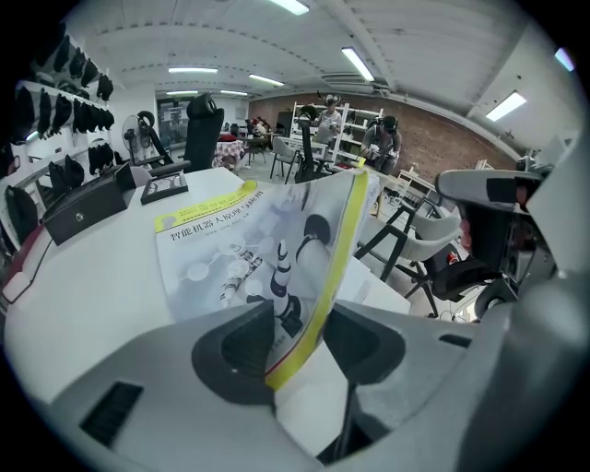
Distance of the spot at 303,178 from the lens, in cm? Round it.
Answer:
139 cm, roughly.
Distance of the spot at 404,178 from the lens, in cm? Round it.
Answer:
281 cm, roughly.
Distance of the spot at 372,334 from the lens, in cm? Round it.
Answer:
5 cm, roughly.
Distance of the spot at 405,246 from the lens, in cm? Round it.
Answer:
54 cm, roughly.
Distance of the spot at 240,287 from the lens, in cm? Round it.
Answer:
12 cm, roughly.
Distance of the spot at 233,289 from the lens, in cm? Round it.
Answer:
12 cm, roughly.
